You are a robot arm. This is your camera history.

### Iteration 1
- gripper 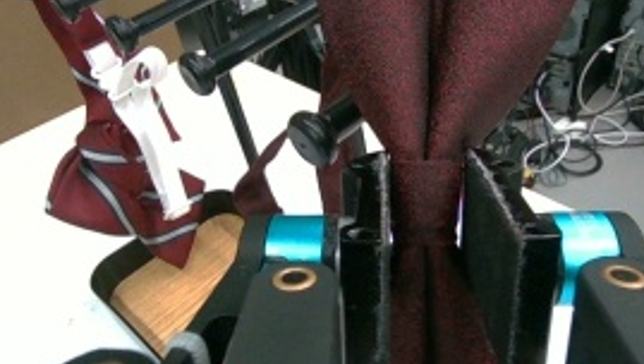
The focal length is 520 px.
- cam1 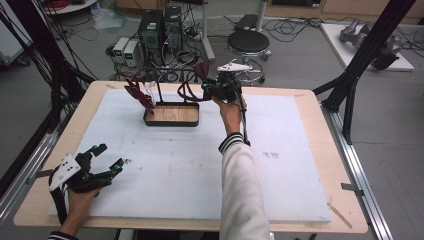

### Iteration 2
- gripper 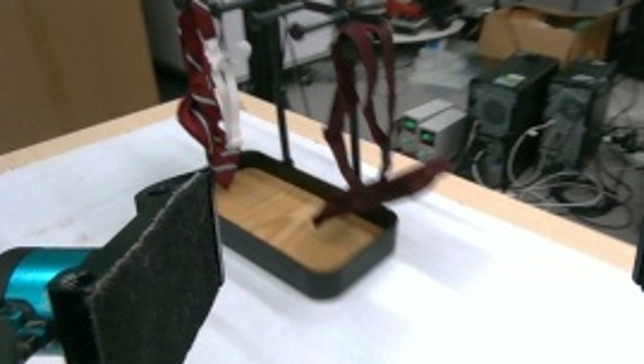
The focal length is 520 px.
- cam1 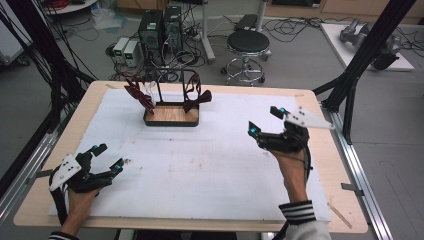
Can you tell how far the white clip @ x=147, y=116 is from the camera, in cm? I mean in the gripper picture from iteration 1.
around 26.2 centimetres
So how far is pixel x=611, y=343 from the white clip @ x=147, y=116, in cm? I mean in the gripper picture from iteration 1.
around 24.3 centimetres
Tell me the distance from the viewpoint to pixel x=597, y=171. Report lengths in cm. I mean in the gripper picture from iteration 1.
around 125.8 centimetres
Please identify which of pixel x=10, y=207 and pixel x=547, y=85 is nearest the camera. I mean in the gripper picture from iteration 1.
pixel x=10, y=207
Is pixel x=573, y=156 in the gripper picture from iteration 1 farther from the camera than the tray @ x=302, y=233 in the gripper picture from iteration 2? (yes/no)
yes
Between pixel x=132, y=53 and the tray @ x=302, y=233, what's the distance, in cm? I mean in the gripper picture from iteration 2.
around 185.9 centimetres
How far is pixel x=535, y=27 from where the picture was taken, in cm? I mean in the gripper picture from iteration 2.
around 233.9 centimetres
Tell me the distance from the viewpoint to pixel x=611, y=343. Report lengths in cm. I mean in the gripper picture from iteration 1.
around 5.5 centimetres
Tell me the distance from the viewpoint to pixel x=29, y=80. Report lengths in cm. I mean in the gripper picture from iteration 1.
around 174.8 centimetres
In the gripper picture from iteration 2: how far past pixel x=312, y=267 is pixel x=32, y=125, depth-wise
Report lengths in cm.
around 151.6 centimetres
